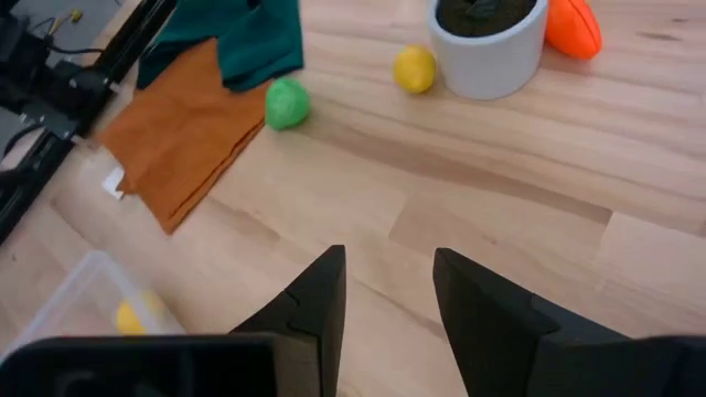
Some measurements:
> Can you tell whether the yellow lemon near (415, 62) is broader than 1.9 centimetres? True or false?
True
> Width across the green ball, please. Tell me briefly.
My estimate is 4.7 centimetres.
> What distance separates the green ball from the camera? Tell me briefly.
That's 39.2 centimetres.
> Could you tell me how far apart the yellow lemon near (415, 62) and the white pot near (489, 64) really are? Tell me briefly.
Just about 7.2 centimetres.
